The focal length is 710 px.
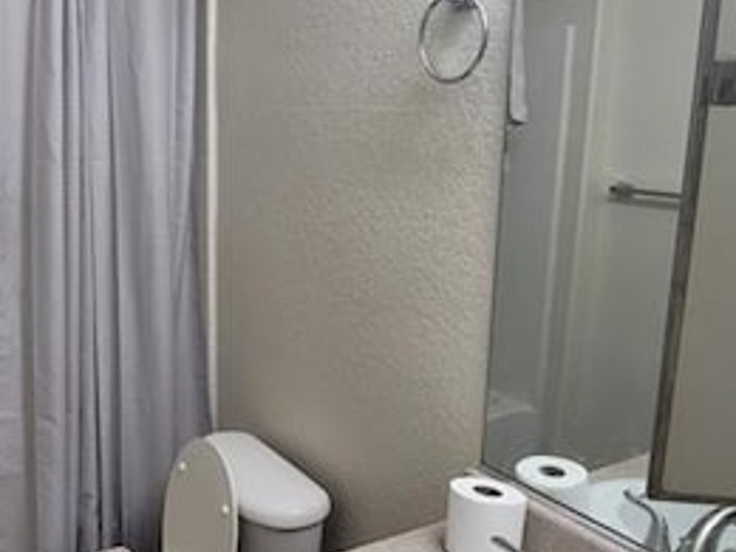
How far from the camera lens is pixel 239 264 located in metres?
1.83

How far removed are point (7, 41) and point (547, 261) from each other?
129 centimetres

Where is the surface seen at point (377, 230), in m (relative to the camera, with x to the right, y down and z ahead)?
(0.00, -0.09, 1.42)

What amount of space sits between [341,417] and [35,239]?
33.7 inches

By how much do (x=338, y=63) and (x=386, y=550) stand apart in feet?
3.04

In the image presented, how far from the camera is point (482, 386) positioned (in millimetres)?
1288

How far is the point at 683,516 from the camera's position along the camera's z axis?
1.06 m

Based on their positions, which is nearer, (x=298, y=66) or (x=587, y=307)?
(x=587, y=307)

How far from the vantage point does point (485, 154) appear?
1.24 m

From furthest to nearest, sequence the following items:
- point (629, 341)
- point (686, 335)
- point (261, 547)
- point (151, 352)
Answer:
point (151, 352) > point (261, 547) > point (629, 341) > point (686, 335)

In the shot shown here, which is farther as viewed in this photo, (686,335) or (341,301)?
(341,301)

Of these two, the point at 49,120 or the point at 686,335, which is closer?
the point at 686,335

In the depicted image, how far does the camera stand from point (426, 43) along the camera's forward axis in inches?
50.7

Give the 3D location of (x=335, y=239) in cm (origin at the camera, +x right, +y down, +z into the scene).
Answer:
(-9, -8, 151)

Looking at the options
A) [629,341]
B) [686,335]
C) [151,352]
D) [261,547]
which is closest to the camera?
[686,335]

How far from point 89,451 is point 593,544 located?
124cm

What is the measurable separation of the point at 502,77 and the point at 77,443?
135 centimetres

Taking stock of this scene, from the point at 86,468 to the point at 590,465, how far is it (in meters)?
1.25

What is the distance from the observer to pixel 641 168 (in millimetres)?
1079

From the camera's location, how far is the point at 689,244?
763 mm

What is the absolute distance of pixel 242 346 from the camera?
1863 mm

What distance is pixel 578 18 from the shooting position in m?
1.11

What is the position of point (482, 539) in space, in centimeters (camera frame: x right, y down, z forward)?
(15, 39, 113)
